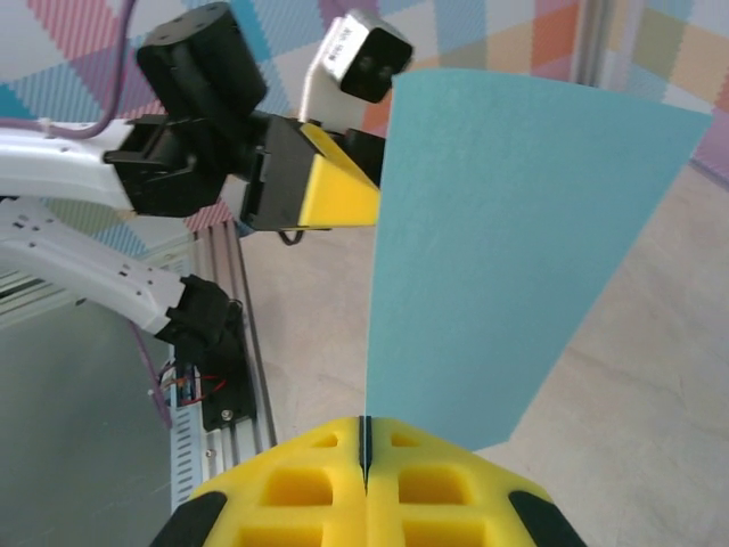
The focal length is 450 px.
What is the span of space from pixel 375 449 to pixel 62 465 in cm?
69.6

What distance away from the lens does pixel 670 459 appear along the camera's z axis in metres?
0.44

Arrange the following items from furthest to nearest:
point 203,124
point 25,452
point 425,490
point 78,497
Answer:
1. point 25,452
2. point 78,497
3. point 203,124
4. point 425,490

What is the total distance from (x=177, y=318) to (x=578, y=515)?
46.6cm

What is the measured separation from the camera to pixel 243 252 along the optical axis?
788mm

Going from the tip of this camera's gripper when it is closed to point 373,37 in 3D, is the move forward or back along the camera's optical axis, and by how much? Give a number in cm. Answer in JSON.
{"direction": "forward", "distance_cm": 15.6}

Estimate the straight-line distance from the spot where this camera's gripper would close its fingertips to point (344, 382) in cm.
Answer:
49.8

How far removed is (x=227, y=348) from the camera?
597 millimetres

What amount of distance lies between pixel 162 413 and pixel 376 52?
537 millimetres

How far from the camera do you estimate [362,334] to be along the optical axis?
620 mm

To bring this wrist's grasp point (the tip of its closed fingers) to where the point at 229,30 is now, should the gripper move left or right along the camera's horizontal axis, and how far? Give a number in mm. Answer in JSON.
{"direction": "left", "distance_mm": 85}

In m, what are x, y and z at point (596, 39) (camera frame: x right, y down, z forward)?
(0.426, -0.424, 0.796)

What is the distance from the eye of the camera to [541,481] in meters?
0.45

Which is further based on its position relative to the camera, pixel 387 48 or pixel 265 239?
pixel 265 239

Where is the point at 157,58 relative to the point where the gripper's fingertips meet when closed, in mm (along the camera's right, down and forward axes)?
(-130, -174, 191)

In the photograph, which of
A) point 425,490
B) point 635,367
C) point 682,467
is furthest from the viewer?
point 635,367

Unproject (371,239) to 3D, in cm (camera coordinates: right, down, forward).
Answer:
(2.1, -5.8, 73.6)

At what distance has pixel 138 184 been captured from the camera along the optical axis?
1.129 ft

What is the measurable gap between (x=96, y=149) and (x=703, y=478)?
0.61 metres

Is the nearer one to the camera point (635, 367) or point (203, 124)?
point (203, 124)

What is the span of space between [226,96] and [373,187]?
15.6 centimetres

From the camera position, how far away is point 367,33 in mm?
247

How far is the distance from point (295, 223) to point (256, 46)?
546mm

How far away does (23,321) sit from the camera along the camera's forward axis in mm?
804

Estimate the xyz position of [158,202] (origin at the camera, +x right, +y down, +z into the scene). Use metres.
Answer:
(-0.159, -0.058, 0.354)

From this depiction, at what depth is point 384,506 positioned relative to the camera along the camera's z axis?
60 mm

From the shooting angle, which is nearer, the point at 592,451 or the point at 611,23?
the point at 592,451
